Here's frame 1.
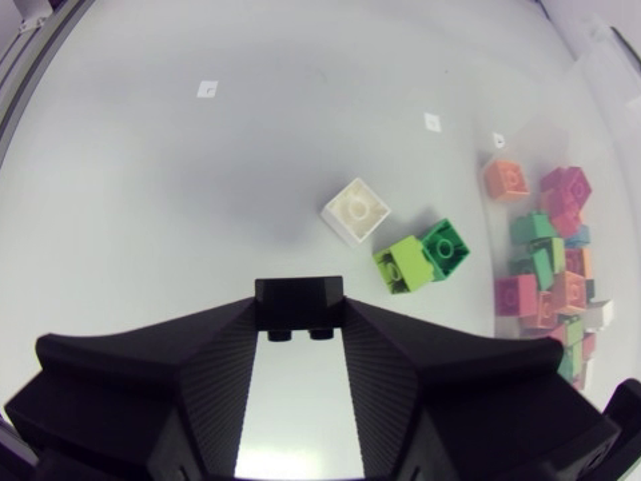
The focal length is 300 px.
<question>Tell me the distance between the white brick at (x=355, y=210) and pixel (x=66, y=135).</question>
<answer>25.5 cm</answer>
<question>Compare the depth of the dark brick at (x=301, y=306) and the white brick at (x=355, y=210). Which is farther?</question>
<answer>the white brick</answer>
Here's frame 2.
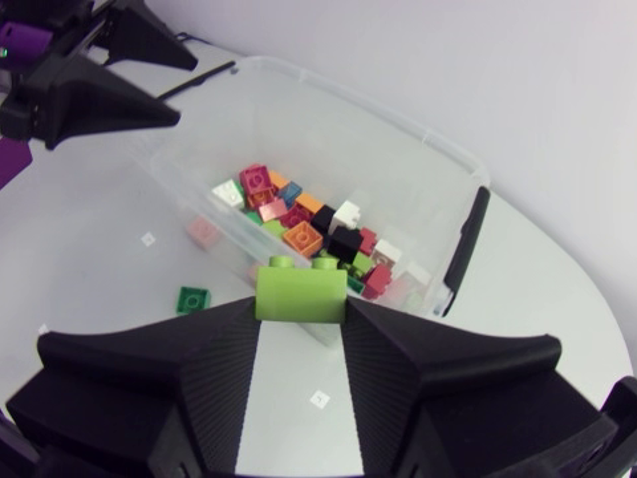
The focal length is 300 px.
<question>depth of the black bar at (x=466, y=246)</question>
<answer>17.8 cm</answer>
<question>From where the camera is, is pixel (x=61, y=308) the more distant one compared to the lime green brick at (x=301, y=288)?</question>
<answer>yep</answer>
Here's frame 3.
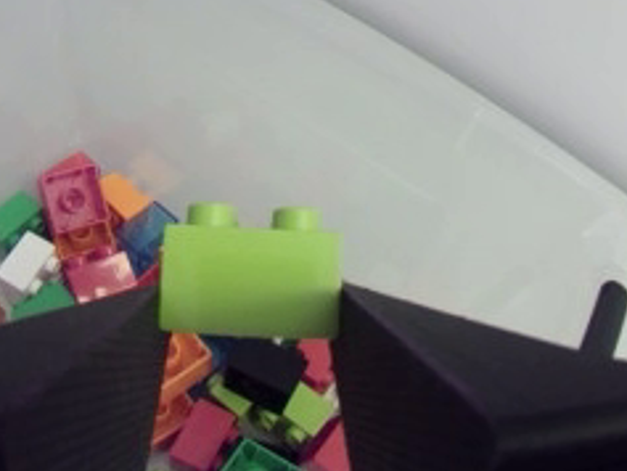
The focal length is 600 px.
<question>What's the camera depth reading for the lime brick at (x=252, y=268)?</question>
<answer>10.5 cm</answer>
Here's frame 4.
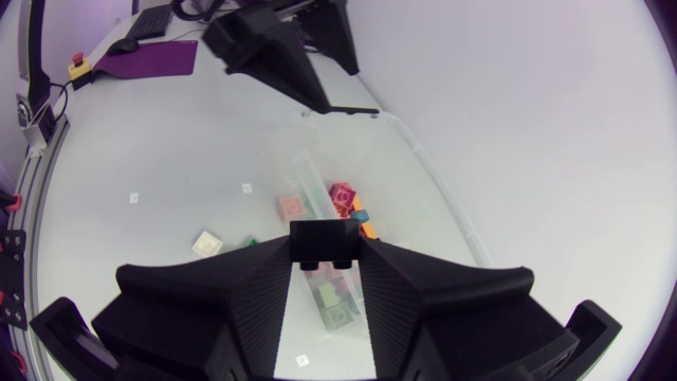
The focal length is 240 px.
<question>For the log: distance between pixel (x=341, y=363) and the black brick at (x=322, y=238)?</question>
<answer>28.5 cm</answer>
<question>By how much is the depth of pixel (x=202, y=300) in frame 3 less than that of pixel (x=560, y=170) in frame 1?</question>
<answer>3.4 cm</answer>
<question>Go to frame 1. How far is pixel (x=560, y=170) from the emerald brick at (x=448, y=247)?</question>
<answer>9.6 cm</answer>
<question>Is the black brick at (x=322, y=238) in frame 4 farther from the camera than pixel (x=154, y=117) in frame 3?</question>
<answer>nope</answer>
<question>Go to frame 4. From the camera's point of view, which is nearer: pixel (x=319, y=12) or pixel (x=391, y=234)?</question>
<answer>pixel (x=319, y=12)</answer>
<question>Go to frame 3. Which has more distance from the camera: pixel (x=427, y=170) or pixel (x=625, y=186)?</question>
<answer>pixel (x=625, y=186)</answer>
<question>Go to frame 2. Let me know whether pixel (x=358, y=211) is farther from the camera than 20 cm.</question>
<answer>yep</answer>
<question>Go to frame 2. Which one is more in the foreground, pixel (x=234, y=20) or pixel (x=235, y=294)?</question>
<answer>pixel (x=235, y=294)</answer>
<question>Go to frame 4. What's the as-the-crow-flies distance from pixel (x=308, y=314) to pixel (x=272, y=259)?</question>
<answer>27.9 cm</answer>
